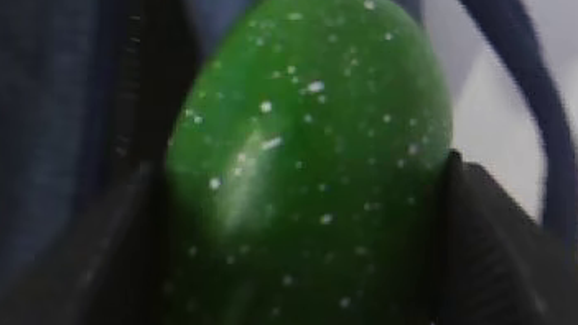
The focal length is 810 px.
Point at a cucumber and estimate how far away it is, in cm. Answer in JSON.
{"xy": [307, 154], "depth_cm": 9.9}
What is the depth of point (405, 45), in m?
0.107
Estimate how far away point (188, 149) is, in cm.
10.6
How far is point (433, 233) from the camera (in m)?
0.109
